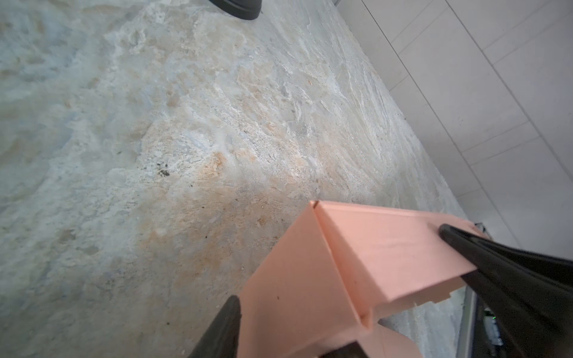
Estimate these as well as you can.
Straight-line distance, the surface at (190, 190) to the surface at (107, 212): 5.0 centimeters.
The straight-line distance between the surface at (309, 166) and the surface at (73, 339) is 22.1 centimeters.
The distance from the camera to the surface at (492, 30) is 43.5 centimeters.
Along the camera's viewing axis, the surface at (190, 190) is 15.4 centimeters out.
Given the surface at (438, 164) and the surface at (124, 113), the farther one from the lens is the surface at (438, 164).
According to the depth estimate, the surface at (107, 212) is 12.1 centimeters from the camera.
